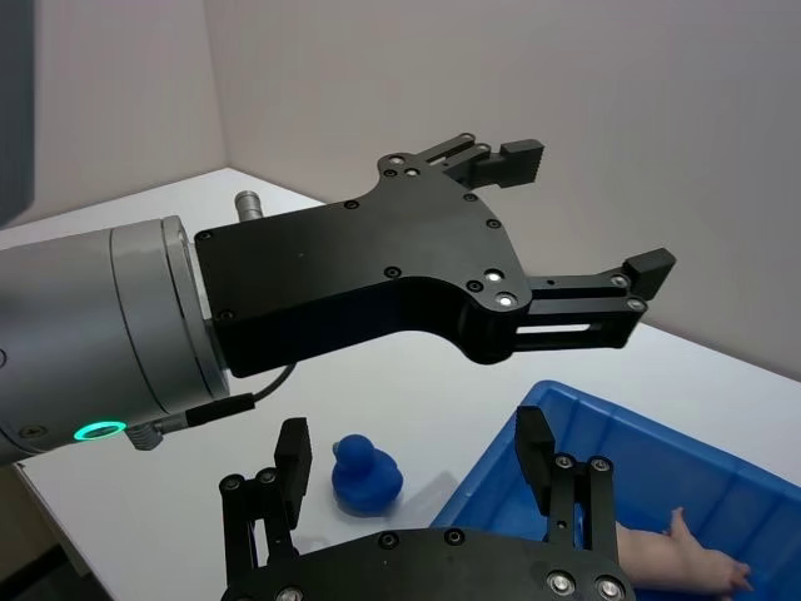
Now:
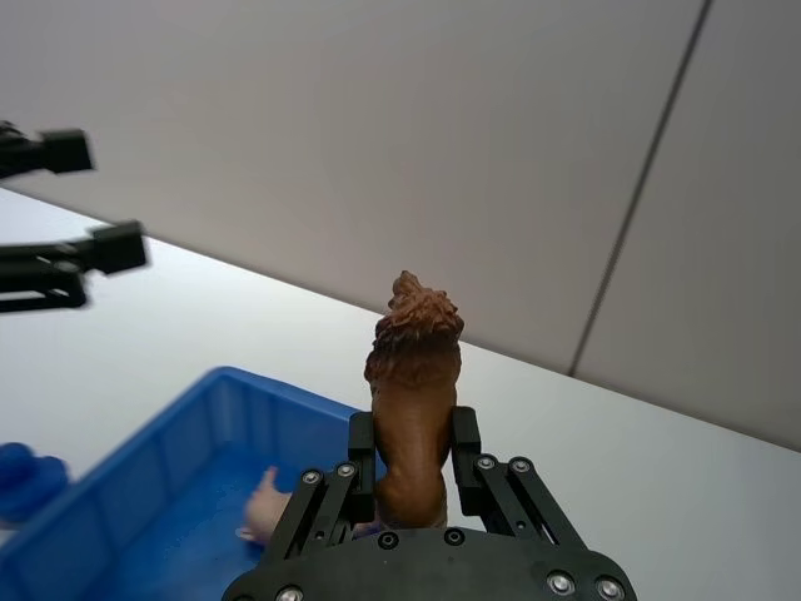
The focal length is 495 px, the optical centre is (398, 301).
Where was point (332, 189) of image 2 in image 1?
[614, 186]
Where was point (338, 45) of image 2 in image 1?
[657, 25]
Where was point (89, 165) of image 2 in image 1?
[532, 179]
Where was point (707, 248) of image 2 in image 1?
out of view
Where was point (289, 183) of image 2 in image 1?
[561, 178]
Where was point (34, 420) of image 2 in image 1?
[340, 407]
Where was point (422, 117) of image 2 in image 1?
[761, 104]
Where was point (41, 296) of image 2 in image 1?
[583, 330]
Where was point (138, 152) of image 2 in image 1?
[392, 144]
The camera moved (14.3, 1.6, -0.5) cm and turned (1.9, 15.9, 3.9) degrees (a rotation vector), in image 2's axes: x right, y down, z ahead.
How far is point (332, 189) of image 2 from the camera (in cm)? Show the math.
Same point in image 1: (614, 186)
Lens distortion: small
With the camera's turn undone = (614, 186) rotated by (-1.9, -15.9, -3.9) degrees = (457, 202)
Disparity in x = 457 - 332 = 125 px
Pixels from centre = 457 - 398 = 59 px
Depth = (focal length * move right - pixels from centre * move ahead) / disparity = (495 * 14.3 - 59 * (-0.5)) / 125 = (7078.5 - (-29.5)) / 125 = 7108 / 125 = 56.9 cm
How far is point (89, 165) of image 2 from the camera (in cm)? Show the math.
Same point in image 1: (532, 179)
Lens distortion: small
With the camera's turn undone = (532, 179) rotated by (-1.9, -15.9, -3.9) degrees = (383, 196)
Disparity in x = 383 - 89 = 294 px
Pixels from centre = 383 - 398 = -15 px
Depth = (focal length * move right - pixels from centre * move ahead) / disparity = (495 * 14.3 - (-15) * (-0.5)) / 294 = (7078.5 - 7.5) / 294 = 7071 / 294 = 24.1 cm
